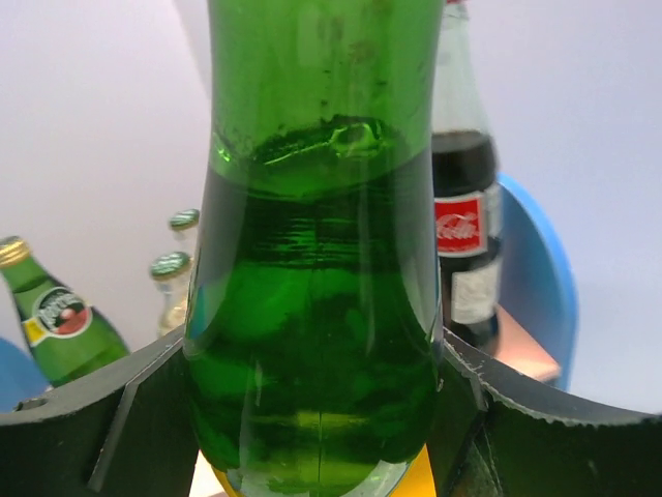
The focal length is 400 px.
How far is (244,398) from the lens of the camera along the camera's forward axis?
0.087 meters

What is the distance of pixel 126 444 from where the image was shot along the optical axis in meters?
0.078

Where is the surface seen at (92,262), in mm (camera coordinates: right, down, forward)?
(-357, 16, 583)

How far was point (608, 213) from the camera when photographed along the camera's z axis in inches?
19.37

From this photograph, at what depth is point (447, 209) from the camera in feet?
0.869

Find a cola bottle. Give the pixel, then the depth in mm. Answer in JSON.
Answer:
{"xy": [465, 228], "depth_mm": 269}

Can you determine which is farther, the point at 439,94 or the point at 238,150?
the point at 439,94

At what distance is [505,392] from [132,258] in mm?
659

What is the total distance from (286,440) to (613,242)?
1.840ft

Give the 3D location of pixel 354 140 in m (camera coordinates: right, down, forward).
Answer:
(0.003, -0.021, 0.075)

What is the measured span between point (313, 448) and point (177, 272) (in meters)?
0.205

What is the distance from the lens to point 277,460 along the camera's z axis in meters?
0.091

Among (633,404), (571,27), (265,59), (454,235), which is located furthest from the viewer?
(633,404)

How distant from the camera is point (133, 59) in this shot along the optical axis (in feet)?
1.847

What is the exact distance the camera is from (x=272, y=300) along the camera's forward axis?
0.081 meters

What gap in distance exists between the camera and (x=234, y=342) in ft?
0.278

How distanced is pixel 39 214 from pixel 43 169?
0.195 ft

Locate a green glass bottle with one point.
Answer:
(316, 311)

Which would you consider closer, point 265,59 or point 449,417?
point 265,59
